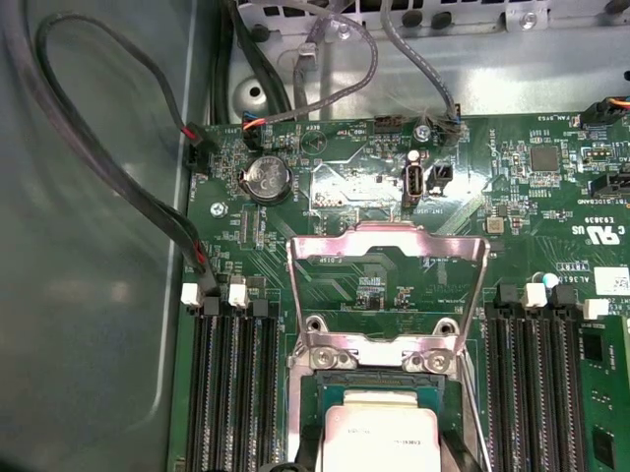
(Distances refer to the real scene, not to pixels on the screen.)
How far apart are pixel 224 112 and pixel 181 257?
0.084 m

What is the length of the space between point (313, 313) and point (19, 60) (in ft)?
0.422

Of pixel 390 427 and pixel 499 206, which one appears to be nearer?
pixel 390 427

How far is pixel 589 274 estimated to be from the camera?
160 mm

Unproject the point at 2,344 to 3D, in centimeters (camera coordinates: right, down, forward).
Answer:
(-7.6, 2.5, 9.4)

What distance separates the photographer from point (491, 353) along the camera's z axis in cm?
15.7

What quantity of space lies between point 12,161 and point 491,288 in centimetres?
16.9

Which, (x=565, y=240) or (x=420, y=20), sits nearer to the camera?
(x=565, y=240)

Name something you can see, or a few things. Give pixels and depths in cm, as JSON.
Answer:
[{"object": "cpu cover", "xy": [389, 233], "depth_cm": 11.5}]

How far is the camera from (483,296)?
0.535 ft

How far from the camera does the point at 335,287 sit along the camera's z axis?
171 mm

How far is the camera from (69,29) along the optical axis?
11.5 cm

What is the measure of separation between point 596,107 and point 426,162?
0.071 metres

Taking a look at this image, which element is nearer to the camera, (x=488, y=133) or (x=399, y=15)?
(x=488, y=133)

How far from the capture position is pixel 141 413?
0.153 meters

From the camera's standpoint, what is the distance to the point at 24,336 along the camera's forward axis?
0.100 meters

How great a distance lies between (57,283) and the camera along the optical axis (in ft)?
0.364

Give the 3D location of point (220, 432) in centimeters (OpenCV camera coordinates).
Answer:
(-4.0, 8.1, 16.4)
